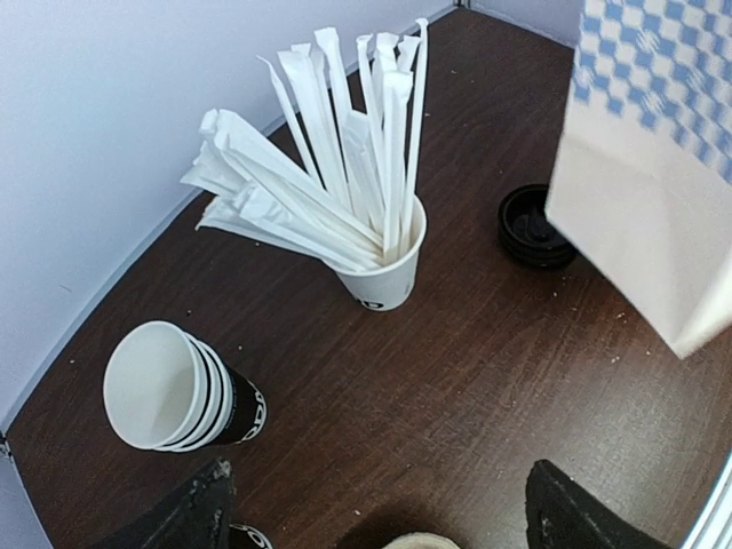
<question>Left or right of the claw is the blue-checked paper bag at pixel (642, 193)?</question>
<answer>Right.</answer>
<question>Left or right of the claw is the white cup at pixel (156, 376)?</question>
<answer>Left.</answer>
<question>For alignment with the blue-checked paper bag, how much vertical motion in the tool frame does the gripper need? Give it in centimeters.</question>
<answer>5.7 cm up.</answer>
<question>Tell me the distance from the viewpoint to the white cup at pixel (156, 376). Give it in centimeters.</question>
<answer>24.8 cm.</answer>
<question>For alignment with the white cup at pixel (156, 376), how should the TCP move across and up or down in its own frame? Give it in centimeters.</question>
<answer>16.5 cm left, then 7.6 cm down.</answer>
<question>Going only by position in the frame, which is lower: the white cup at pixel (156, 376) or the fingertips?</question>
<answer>The fingertips.</answer>
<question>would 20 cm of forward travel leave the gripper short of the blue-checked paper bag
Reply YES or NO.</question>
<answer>NO.</answer>
